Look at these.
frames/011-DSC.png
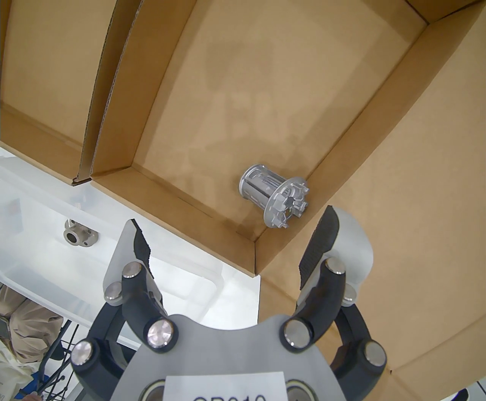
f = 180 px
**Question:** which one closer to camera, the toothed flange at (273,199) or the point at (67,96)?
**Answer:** the toothed flange at (273,199)

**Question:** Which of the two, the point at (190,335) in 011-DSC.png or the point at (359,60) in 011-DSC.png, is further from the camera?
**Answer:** the point at (359,60) in 011-DSC.png

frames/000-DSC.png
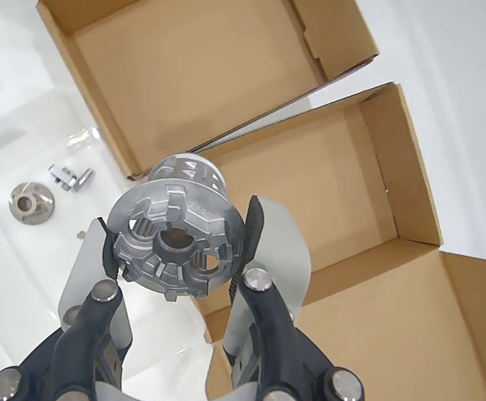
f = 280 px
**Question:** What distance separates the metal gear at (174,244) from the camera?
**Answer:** 10.9cm

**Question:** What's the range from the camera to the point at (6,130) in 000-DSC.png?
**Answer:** 24.8cm

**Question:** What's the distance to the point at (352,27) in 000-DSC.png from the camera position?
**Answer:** 33.9cm

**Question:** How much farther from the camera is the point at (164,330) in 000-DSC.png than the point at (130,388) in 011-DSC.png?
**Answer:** 29.9cm

